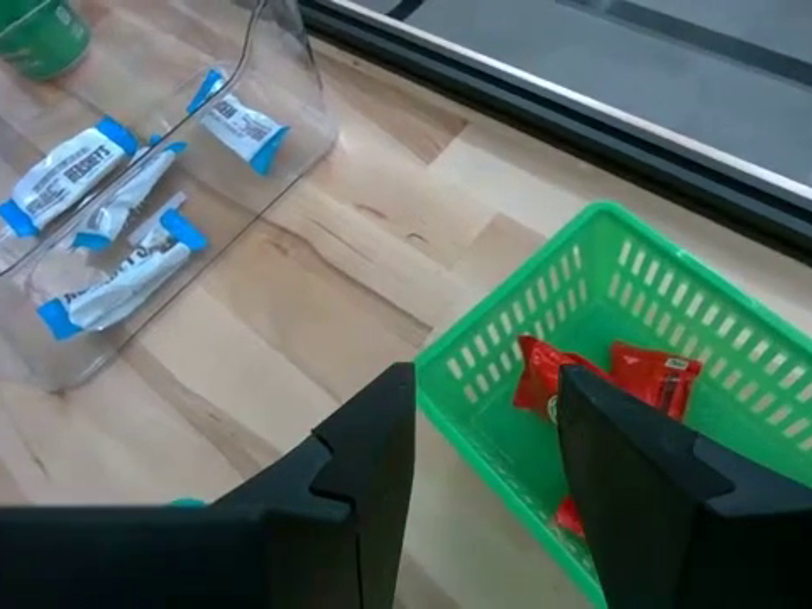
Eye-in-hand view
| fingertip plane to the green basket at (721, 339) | 9.8 cm. |
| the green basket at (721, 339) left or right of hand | Right. |
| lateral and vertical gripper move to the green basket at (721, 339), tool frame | 9.6 cm right; 3.3 cm down. |
